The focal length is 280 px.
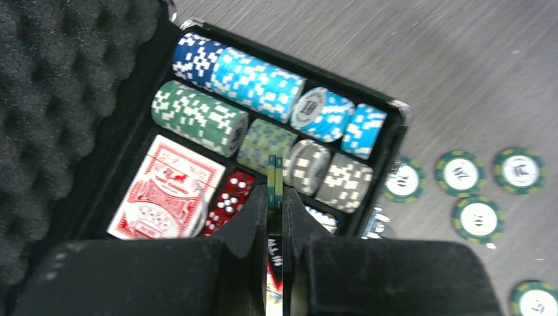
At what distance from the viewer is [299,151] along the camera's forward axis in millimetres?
212

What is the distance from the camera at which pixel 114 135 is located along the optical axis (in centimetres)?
22.6

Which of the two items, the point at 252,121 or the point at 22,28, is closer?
the point at 22,28

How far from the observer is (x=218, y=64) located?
0.720 feet

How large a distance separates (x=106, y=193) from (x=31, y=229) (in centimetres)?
5.5

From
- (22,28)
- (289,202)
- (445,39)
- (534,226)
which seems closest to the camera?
(289,202)

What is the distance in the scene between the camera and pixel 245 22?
10.82 inches

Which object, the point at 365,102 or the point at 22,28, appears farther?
the point at 365,102

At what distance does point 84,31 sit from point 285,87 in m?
0.143

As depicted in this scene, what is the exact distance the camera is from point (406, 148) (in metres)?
0.249

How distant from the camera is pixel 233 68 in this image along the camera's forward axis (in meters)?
0.218

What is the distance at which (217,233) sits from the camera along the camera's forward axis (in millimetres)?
85

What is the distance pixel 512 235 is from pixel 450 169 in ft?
0.238

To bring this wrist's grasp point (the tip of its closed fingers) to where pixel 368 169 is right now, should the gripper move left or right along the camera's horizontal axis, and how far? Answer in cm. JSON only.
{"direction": "right", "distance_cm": 6.9}

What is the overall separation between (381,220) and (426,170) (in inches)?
2.76

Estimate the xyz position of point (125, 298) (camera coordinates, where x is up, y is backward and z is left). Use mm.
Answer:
(-15, -30, 16)

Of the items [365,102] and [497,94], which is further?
[497,94]

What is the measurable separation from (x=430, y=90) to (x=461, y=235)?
0.128 m

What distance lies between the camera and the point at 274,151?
0.208 meters

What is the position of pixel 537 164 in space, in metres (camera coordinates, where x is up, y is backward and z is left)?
(-0.005, -0.238, -0.219)

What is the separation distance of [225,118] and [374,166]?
11.7cm

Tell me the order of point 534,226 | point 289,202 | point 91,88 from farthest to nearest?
point 534,226, point 91,88, point 289,202

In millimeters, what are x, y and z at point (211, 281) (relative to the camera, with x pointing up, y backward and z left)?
(-17, -40, 9)

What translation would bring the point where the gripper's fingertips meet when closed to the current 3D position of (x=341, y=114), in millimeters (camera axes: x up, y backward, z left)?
(52, -66, -51)

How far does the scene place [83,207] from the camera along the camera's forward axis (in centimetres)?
21.9

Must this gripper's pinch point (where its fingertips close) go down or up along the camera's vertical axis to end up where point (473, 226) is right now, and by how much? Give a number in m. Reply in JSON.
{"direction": "down", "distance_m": 0.038}

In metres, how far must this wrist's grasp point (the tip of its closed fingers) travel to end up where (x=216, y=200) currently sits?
0.092
